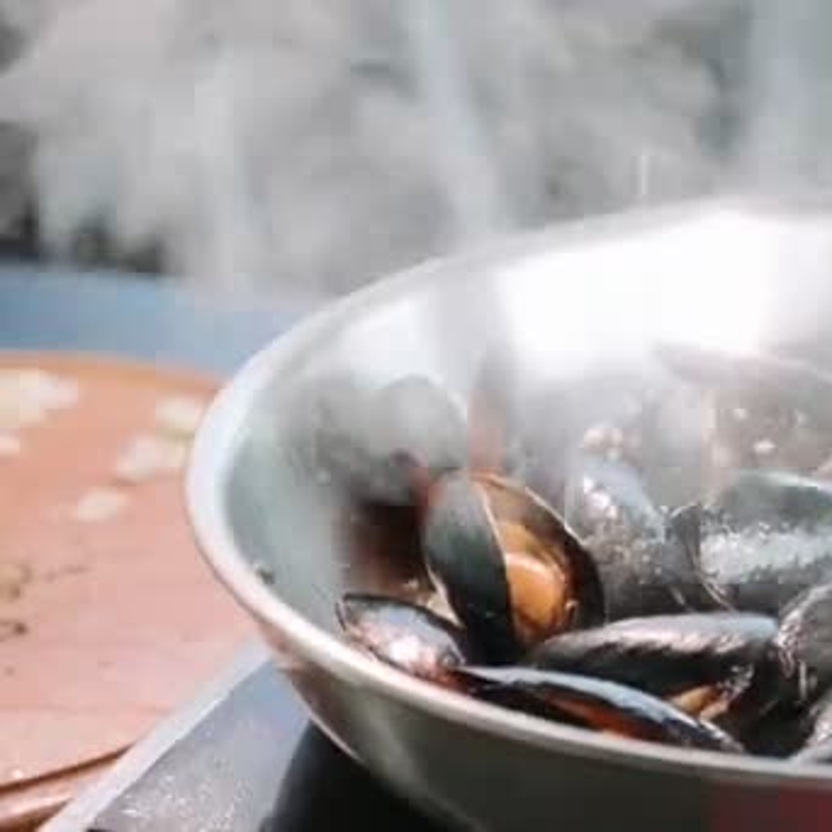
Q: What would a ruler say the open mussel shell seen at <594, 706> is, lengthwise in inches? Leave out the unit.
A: 2.4
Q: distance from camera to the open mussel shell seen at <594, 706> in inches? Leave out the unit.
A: 25.6
